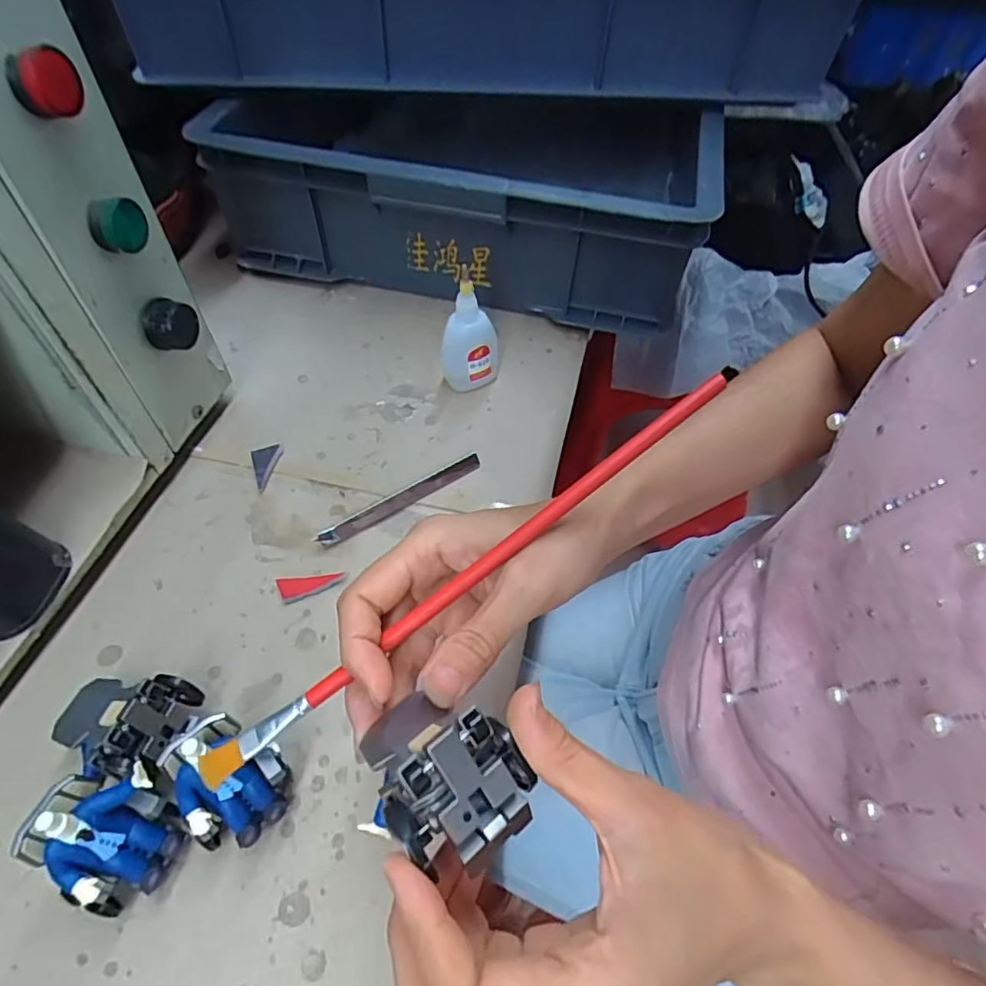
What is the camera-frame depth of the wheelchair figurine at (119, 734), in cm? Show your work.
Edges: (179, 677), (85, 776)
True size across the view ~ 6.9 cm
Size in the image = sqrt((179 - 85)**2 + (776 - 677)**2) = 137 px
Focal length ~ 600 px
Depth = focal length * true size / size in the image = 600 * 6.9 / 137 = 30.2 cm
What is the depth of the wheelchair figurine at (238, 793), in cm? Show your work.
Edges: (186, 725), (279, 820)
True size across the view ~ 6.3 cm
Size in the image = sqrt((279 - 186)**2 + (820 - 725)**2) = 133 px
Depth = focal length * true size / size in the image = 600 * 6.3 / 133 = 28.4 cm
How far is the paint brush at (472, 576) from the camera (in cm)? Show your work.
Edges: (203, 778), (732, 367)
True size across the view ~ 26.9 cm
Size in the image = sqrt((732 - 203)**2 + (778 - 367)**2) = 670 px
Depth = focal length * true size / size in the image = 600 * 26.9 / 670 = 24.1 cm
